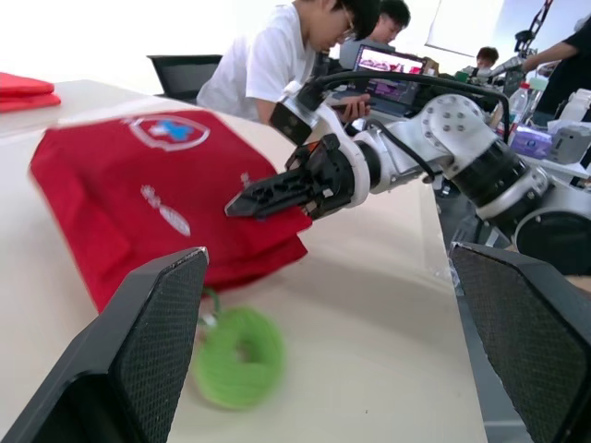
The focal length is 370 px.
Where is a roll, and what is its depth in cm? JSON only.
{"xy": [238, 356], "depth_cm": 24.2}
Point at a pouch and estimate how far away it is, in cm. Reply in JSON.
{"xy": [156, 198], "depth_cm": 28.4}
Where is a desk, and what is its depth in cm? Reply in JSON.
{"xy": [374, 268], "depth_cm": 36.8}
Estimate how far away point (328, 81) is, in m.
0.31
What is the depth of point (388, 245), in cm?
41.6
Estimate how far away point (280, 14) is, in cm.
96.8
